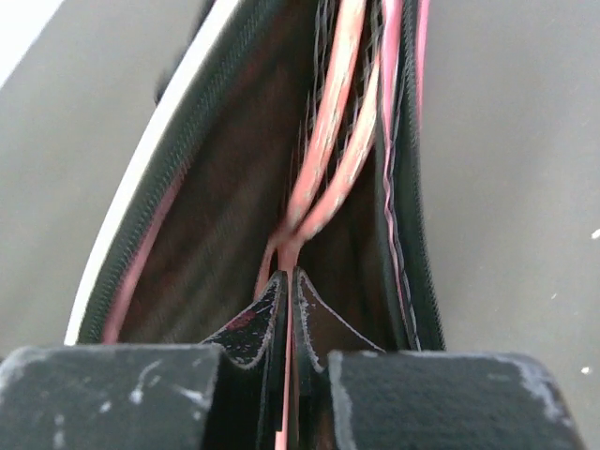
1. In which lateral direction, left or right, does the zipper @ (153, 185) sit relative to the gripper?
left
